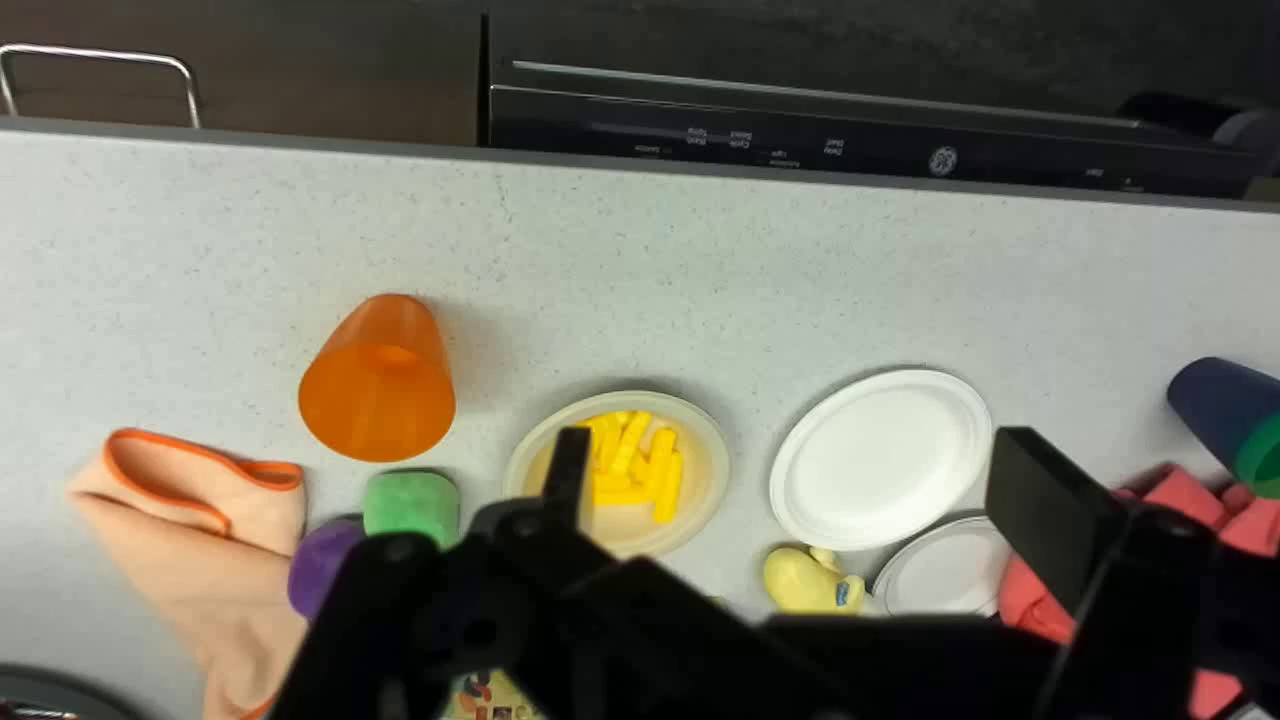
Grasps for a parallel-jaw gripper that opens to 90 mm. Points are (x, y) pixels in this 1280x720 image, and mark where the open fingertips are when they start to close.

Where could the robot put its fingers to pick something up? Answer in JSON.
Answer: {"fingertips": [[297, 361], [465, 393]]}

